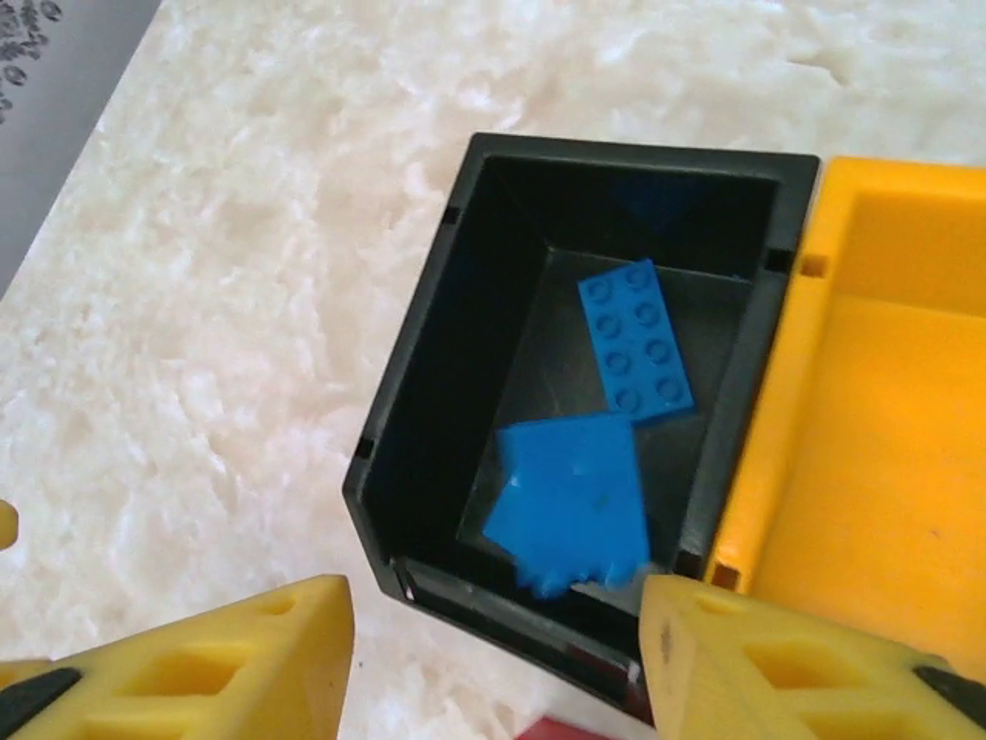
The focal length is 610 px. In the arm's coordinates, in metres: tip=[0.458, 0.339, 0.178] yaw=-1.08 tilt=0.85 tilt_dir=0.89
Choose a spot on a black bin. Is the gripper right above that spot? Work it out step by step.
Black bin: at (404, 417)
Spot straight below the gripper: (662, 586)
Offset right in the image ≈ -0.074 m
Offset up in the image ≈ 0.058 m
Image right, in the arm's axes = (cos(yaw), sin(yaw)) = (cos(-1.08), sin(-1.08)) = (0.471, -0.882)
Image up, in the arm's axes = (-sin(yaw), cos(yaw)) = (0.882, 0.471)
Move = offset right × image right + offset up × image up = -0.074 × (0.471, -0.882) + 0.058 × (0.882, 0.471) = (0.016, 0.093) m
Target = tip + move = (0.458, 0.339) + (0.016, 0.093) = (0.474, 0.432) m
Length of the move = √(0.016² + 0.093²) = 0.094 m
Lined up (within 0.02 m)? 0.094 ≥ 0.02, so no
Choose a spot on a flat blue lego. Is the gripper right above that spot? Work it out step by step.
Flat blue lego: at (637, 338)
Spot straight below the gripper: (662, 586)
Offset right in the image ≈ 0.002 m
Offset up in the image ≈ 0.093 m
Image right, in the arm's axes = (cos(yaw), sin(yaw)) = (cos(-1.08), sin(-1.08)) = (0.471, -0.882)
Image up, in the arm's axes = (-sin(yaw), cos(yaw)) = (0.882, 0.471)
Move = offset right × image right + offset up × image up = 0.002 × (0.471, -0.882) + 0.093 × (0.882, 0.471) = (0.083, 0.042) m
Target = tip + move = (0.458, 0.339) + (0.083, 0.042) = (0.541, 0.381) m
Length of the move = √(0.083² + 0.042²) = 0.093 m
Lined up (within 0.02 m)? 0.093 ≥ 0.02, so no
